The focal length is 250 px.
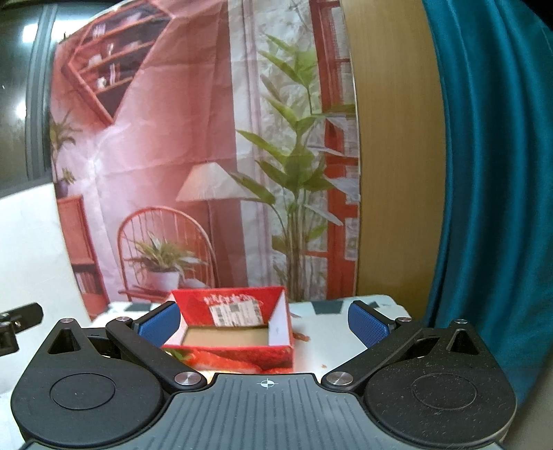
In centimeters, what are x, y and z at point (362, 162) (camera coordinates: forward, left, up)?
(72.4, -29.7, 24.0)

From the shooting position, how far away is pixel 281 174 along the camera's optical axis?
0.778m

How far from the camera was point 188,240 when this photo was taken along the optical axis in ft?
2.855

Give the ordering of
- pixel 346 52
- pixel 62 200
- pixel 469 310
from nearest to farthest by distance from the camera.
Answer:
pixel 469 310, pixel 346 52, pixel 62 200

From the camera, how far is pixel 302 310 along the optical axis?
29.26 inches

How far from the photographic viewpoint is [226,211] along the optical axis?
32.58 inches

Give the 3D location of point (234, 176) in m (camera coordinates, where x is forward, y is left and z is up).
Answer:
(0.788, 0.095, 0.203)

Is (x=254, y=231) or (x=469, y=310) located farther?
(x=254, y=231)

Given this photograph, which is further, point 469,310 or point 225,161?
point 225,161

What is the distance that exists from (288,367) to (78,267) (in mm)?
1027

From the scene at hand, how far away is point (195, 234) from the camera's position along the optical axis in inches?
33.93

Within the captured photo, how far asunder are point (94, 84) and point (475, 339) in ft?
3.762

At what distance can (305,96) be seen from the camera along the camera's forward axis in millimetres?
690

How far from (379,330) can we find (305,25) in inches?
34.91

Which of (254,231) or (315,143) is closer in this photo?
(315,143)

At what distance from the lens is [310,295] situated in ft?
2.955

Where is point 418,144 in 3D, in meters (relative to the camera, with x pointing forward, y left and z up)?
(0.674, -0.486, 0.306)

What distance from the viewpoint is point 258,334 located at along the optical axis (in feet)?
2.089

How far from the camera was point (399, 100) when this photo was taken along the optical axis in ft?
2.079

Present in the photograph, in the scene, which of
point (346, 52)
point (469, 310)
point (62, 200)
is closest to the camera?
point (469, 310)

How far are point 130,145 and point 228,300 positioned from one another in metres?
0.624

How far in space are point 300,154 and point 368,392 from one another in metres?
0.768

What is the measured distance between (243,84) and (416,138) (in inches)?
22.23
